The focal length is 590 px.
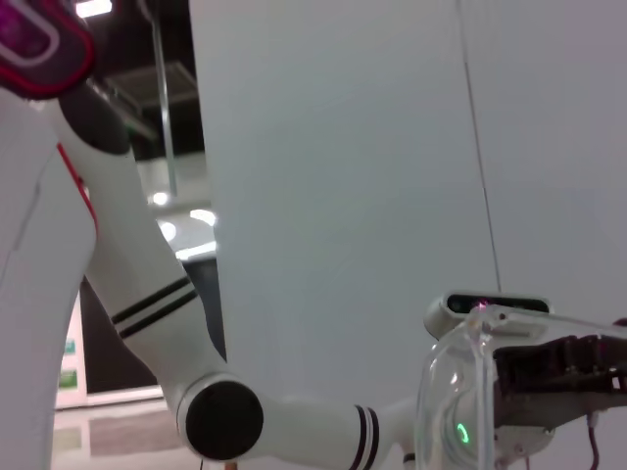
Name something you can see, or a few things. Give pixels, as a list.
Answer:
- clear glasses (452,401)

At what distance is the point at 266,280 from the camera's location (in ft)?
2.723

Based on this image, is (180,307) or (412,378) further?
(412,378)

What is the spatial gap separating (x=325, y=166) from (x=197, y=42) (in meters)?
0.271

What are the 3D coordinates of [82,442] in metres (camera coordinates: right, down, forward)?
(-2.216, 1.921, 5.597)

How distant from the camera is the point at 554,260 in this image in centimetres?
77.8

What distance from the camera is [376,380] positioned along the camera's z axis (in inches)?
31.50

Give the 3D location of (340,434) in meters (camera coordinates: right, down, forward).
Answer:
(0.018, 0.173, 0.523)

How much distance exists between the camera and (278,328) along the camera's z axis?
82.1 cm

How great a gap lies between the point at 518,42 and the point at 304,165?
1.103 feet

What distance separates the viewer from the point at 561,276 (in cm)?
77.5

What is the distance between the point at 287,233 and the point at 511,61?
1.267 ft

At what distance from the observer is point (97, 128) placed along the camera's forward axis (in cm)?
44.1

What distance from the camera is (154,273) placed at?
46.8 cm

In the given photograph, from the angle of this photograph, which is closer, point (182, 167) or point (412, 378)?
point (412, 378)

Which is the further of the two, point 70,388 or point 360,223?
point 70,388

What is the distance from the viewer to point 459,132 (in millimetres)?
813

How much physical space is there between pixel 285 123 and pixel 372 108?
0.126 metres
